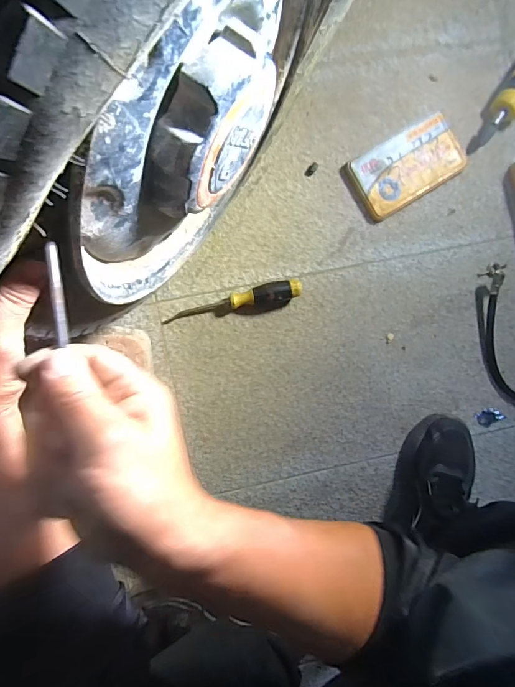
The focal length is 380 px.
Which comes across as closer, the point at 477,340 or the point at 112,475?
the point at 112,475

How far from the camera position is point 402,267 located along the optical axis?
586 millimetres

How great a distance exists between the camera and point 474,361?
59.6 centimetres

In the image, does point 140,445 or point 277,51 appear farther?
point 277,51

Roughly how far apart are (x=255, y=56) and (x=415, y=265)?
41.6cm

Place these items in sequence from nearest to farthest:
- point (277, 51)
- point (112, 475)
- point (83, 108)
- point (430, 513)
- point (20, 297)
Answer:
point (83, 108) < point (112, 475) < point (20, 297) < point (277, 51) < point (430, 513)

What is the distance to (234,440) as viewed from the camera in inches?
22.57

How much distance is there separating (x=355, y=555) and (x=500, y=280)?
48.4 cm

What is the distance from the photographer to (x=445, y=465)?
21.25 inches

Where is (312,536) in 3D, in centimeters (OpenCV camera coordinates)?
(3.7, 12.9, 25.3)

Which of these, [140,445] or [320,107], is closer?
[140,445]

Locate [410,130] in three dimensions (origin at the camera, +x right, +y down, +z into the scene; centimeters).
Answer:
(22.6, -31.6, 56.3)

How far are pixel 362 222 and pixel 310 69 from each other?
0.728ft

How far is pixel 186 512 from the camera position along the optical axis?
197 millimetres

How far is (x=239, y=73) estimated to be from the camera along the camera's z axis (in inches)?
9.75

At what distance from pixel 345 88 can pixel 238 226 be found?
0.848 feet

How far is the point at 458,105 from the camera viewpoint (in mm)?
581

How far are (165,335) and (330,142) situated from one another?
0.37m

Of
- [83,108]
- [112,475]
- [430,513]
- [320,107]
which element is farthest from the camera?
[320,107]

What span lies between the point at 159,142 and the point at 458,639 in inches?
14.08

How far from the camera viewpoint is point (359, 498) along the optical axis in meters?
0.59

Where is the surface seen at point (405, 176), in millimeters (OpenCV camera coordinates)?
(223, -251, 571)

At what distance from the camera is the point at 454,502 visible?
20.13 inches
